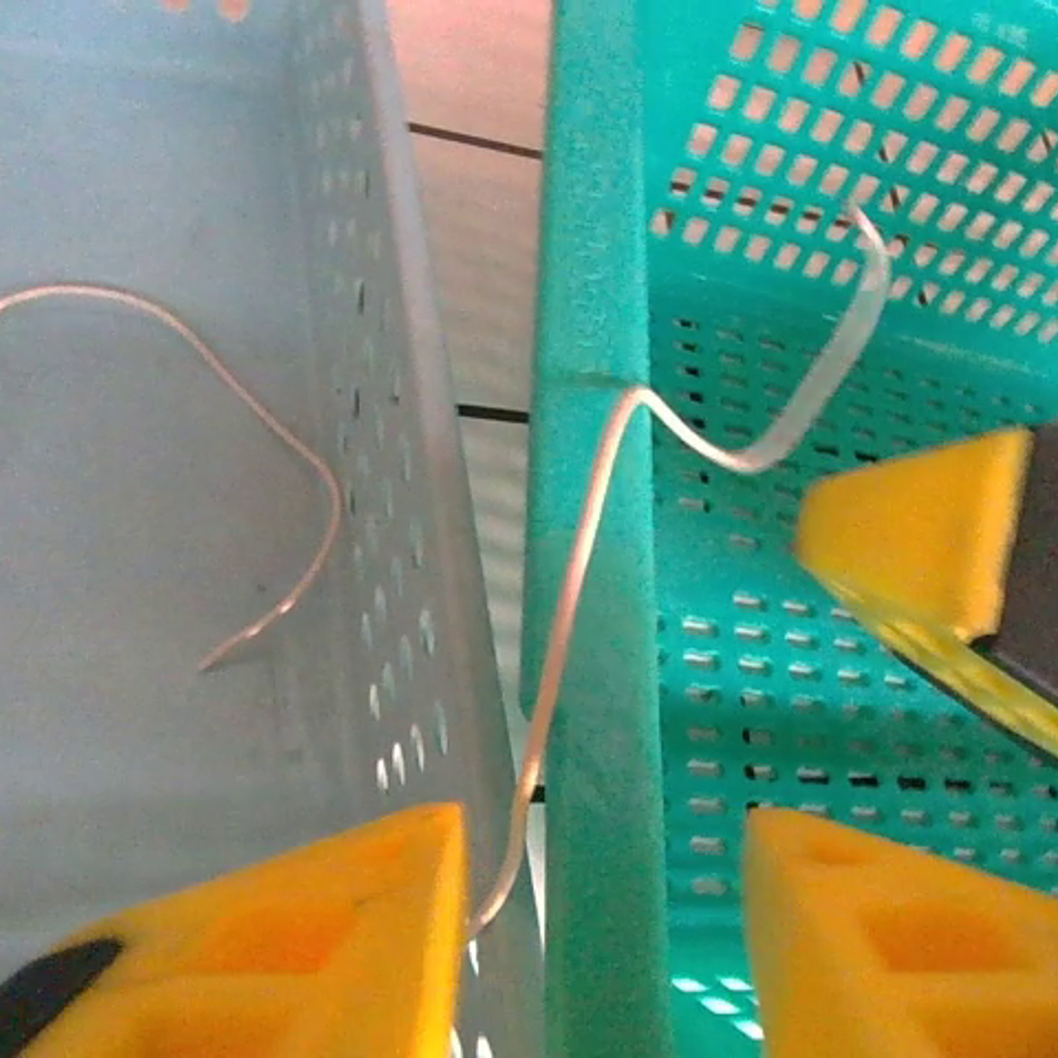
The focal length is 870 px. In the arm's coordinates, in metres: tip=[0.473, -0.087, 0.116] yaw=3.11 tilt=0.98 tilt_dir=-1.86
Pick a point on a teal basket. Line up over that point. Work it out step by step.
Teal basket: at (598, 662)
Spot straight below the gripper: (588, 856)
Error right in the picture ≈ 0.001 m
Error up in the picture ≈ 0.022 m
Picture right, in the arm's axes = (cos(yaw), sin(yaw)) = (cos(3.11), sin(3.11)) = (-1.000, 0.032)
Picture up, in the arm's axes = (-sin(yaw), cos(yaw)) = (-0.032, -1.000)
Move = error right × picture right + error up × picture up = 0.001 × (-1.000, 0.032) + 0.022 × (-0.032, -1.000) = (-0.002, -0.022) m
New position = tip + move = (0.473, -0.087) + (-0.002, -0.022) = (0.471, -0.109) m
Distance to move = √((-0.002)² + (-0.022)²) = 0.022 m
Lined up before the move (within 0.02 m)? 0.022 ≥ 0.02, so no
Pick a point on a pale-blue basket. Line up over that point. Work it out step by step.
Pale-blue basket: at (406, 574)
Spot straight below the gripper: (588, 856)
Error right in the picture ≈ -0.018 m
Error up in the picture ≈ 0.049 m
Picture right, in the arm's axes = (cos(yaw), sin(yaw)) = (cos(3.11), sin(3.11)) = (-1.000, 0.032)
Picture up, in the arm's axes = (-sin(yaw), cos(yaw)) = (-0.032, -1.000)
Move = error right × picture right + error up × picture up = -0.018 × (-1.000, 0.032) + 0.049 × (-0.032, -1.000) = (0.016, -0.050) m
New position = tip + move = (0.473, -0.087) + (0.016, -0.050) = (0.489, -0.137) m
Distance to move = √(0.016² + (-0.050)²) = 0.052 m
Lined up before the move (within 0.02 m)? 0.052 ≥ 0.02, so no
